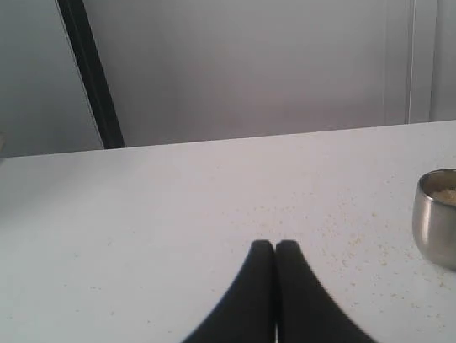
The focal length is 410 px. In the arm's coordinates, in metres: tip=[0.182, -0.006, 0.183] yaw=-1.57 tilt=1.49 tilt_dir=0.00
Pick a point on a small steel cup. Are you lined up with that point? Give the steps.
Small steel cup: at (455, 235)
Where the gripper would land if it went straight down: below the picture
Offset right in the picture ~ 0.155 m
Offset up in the picture ~ 0.207 m
Picture right, in the arm's axes = (cos(yaw), sin(yaw)) = (cos(-1.57), sin(-1.57)) = (0.001, -1.000)
Picture up, in the arm's axes = (-sin(yaw), cos(yaw)) = (1.000, 0.001)
Move = offset right * picture right + offset up * picture up = 0.155 * (0.001, -1.000) + 0.207 * (1.000, 0.001) = (0.207, -0.155) m
Target = tip + move = (0.182, -0.006) + (0.207, -0.155) = (0.389, -0.161) m
Length of the move = sqrt(0.207**2 + (-0.155)**2) = 0.259 m
Lined up (within 0.02 m)? 0.259 >= 0.02, so no
